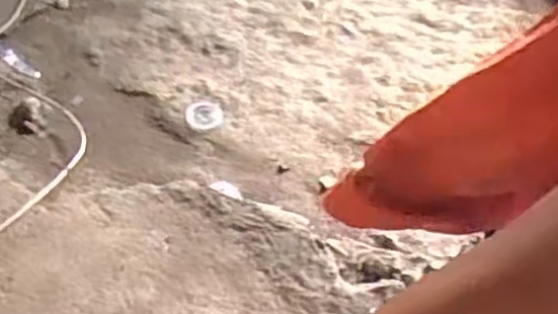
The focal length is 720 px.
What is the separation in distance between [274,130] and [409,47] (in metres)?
0.460

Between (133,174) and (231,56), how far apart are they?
421mm

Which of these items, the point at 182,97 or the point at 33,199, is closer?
the point at 33,199

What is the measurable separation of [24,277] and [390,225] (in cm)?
66.1

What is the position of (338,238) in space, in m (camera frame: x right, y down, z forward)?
(0.125, 0.172, 1.509)

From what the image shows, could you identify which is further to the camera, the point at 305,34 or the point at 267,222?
the point at 305,34

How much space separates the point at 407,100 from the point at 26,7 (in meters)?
0.984

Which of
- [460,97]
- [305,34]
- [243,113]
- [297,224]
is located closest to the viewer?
[460,97]

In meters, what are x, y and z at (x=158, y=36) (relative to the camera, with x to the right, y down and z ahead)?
(-0.297, -0.295, 1.761)

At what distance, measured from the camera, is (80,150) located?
5.075 ft

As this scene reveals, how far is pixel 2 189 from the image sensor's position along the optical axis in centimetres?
135.5

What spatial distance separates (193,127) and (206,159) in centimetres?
8.7

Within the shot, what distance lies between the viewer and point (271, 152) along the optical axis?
64.10 inches

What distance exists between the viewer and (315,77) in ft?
5.827

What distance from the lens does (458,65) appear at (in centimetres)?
185.1

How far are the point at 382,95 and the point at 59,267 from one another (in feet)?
2.920

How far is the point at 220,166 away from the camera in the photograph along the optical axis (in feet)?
5.221

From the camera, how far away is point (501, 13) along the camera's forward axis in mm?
1985

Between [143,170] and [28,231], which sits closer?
[28,231]

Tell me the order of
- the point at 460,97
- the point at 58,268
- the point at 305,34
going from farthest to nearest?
the point at 305,34 > the point at 58,268 > the point at 460,97

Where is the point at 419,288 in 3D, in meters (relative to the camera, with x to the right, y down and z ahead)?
(0.073, 0.069, 0.377)

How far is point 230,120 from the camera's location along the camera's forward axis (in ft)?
5.429

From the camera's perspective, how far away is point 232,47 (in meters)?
1.790
